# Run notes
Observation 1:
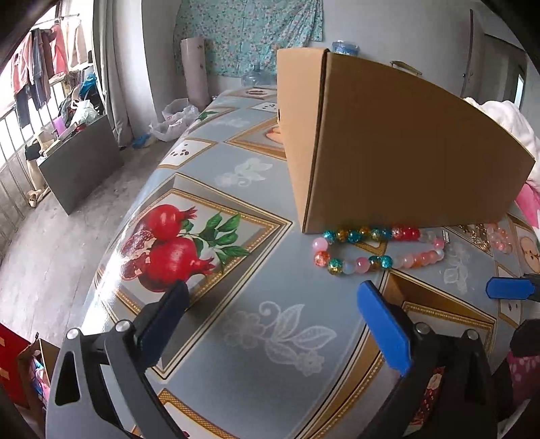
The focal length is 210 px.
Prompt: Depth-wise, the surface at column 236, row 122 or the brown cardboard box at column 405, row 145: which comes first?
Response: brown cardboard box at column 405, row 145

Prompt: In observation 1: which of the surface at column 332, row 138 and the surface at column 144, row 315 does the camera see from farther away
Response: surface at column 332, row 138

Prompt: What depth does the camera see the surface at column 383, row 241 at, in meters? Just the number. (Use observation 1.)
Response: 0.139

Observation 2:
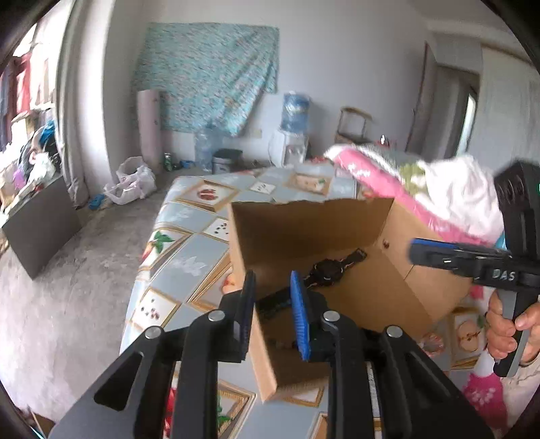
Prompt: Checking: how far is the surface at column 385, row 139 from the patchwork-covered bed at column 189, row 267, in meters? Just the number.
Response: 1.244

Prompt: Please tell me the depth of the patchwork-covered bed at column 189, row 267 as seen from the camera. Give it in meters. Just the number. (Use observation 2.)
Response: 0.308

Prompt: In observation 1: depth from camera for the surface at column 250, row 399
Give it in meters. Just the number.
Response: 0.076

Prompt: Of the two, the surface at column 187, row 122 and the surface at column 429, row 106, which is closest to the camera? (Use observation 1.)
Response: surface at column 429, row 106

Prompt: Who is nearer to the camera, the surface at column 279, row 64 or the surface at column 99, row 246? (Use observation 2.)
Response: surface at column 99, row 246

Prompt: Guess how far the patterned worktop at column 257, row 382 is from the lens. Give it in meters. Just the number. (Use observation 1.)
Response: 0.083

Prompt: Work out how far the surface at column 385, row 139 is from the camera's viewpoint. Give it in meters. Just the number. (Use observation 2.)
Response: 1.029

